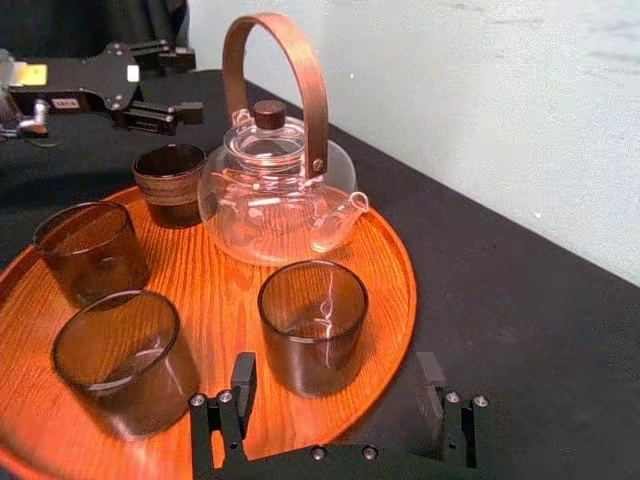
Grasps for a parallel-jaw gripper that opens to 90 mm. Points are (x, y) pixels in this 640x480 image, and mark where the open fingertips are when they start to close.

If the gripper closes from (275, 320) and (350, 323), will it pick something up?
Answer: No

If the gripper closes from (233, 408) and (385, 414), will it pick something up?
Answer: No

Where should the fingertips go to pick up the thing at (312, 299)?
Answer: [[244, 329], [380, 326]]

